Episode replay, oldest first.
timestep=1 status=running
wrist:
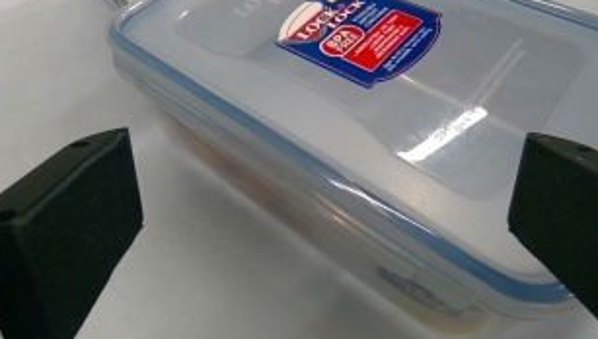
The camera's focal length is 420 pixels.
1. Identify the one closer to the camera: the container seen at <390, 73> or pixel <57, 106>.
the container seen at <390, 73>
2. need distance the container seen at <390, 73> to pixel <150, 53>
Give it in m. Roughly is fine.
around 0.10 meters
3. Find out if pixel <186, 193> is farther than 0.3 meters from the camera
no
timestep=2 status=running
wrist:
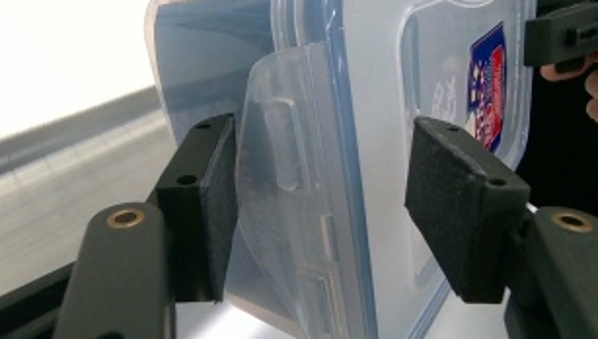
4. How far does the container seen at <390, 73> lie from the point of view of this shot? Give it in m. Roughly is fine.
around 0.13 meters
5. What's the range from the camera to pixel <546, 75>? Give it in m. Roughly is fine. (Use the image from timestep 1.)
around 0.15 meters
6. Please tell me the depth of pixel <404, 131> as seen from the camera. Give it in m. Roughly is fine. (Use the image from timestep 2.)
around 0.14 meters
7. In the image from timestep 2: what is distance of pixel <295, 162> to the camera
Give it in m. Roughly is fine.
around 0.11 meters
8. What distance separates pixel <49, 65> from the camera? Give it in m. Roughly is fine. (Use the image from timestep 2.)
around 0.41 meters
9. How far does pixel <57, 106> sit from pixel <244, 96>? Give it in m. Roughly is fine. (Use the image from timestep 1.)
around 0.15 meters
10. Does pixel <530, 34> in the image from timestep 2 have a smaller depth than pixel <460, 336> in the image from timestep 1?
no
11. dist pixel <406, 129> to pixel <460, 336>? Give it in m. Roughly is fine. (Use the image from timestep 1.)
around 0.08 meters
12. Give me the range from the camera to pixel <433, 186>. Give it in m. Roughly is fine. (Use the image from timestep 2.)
around 0.10 meters
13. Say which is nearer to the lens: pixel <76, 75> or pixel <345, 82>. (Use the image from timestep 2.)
pixel <345, 82>
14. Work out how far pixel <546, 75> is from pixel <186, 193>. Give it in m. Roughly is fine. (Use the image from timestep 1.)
around 0.16 meters
